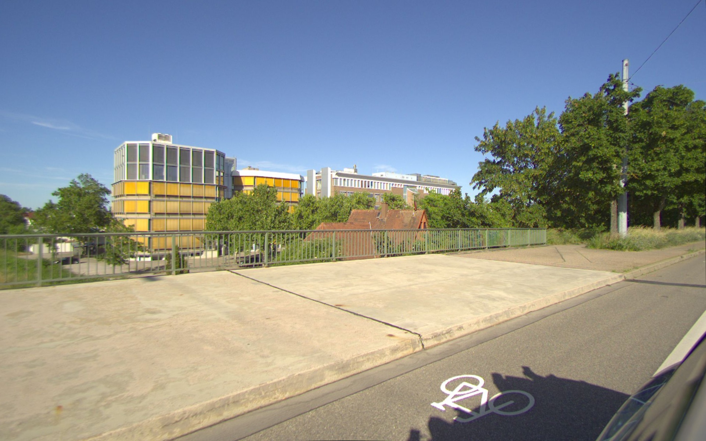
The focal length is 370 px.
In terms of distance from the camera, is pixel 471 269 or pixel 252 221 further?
pixel 252 221

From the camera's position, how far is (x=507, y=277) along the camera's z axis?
870 centimetres

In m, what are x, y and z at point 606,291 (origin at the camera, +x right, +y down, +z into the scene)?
(5.71, 1.59, 8.06)

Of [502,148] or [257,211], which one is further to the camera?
[257,211]

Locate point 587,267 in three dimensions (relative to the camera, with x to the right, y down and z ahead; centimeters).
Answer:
(699, 144, 1069)

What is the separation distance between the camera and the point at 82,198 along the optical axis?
250 ft

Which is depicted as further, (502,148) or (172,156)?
(172,156)

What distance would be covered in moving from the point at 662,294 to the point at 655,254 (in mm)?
10648

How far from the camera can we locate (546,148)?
28812 mm

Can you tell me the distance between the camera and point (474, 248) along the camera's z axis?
16.6 meters

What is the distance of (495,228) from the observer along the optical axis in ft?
60.9

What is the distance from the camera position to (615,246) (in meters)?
19.5

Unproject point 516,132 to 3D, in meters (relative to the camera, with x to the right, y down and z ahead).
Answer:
(12.67, -6.12, 27.58)

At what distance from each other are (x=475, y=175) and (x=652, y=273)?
70.3ft

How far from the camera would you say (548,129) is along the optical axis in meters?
26.9

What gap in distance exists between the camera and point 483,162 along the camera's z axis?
32.0m

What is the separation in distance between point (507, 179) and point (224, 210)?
163 ft

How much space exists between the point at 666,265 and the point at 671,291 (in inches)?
285

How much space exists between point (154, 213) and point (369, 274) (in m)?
74.1

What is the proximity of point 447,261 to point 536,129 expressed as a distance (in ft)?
75.2

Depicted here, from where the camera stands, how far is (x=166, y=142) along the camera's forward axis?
7328cm

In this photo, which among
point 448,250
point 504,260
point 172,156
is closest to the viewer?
point 504,260

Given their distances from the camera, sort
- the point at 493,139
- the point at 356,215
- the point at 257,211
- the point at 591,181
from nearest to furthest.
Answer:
the point at 591,181 → the point at 493,139 → the point at 356,215 → the point at 257,211
